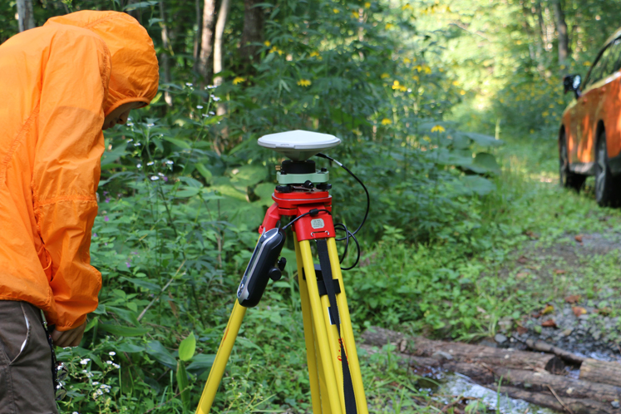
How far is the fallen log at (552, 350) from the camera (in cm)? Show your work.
Edge pixels: (525, 341), (582, 361)
True size ≈ 39.8 cm
Size in pixels = √((582 − 525)² + (361 − 341)²) = 60 px
Focal length ≈ 550 px
Depth = focal length × true size / size in pixels = 550 × 39.8 / 60 = 364.8 cm
